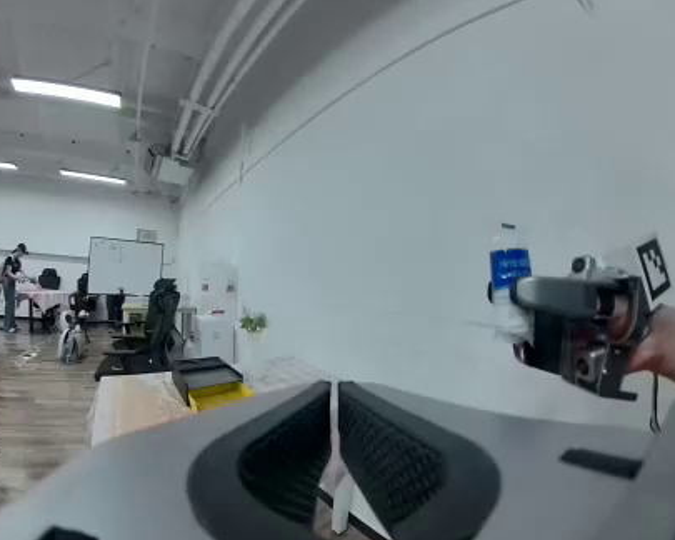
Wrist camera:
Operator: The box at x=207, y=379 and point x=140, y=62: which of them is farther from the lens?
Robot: Point x=140, y=62 is deeper.
